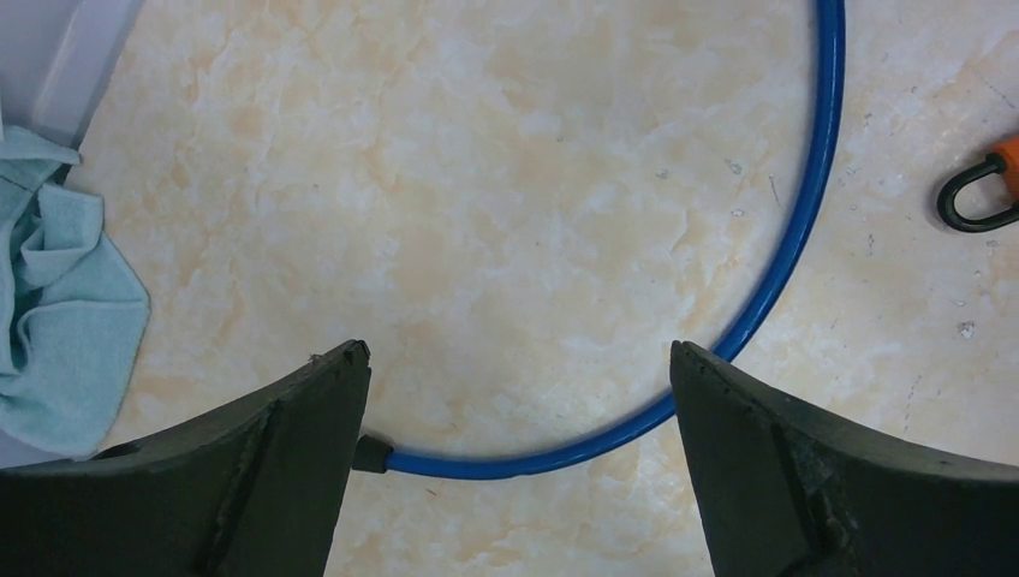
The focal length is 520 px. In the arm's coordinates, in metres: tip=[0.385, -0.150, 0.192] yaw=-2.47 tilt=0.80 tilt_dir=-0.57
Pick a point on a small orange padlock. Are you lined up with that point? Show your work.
Small orange padlock: pixel (978, 225)
Spot straight below the gripper: (608, 288)
Error right in the image ≈ 0.180 m
Error up in the image ≈ 0.040 m
Image right, in the arm's axes = (cos(yaw), sin(yaw)) = (cos(-2.47), sin(-2.47)) = (-0.783, -0.622)
Image up, in the arm's axes = (-sin(yaw), cos(yaw)) = (0.622, -0.783)
Move = error right · image right + error up · image up = 0.180 · (-0.783, -0.622) + 0.040 · (0.622, -0.783) = (-0.116, -0.143) m
Goal = tip + move = (0.385, -0.150) + (-0.116, -0.143) = (0.269, -0.293) m
Length of the move = √((-0.116)² + (-0.143)²) = 0.184 m
Lined up (within 0.02 m)? 0.184 ≥ 0.02, so no
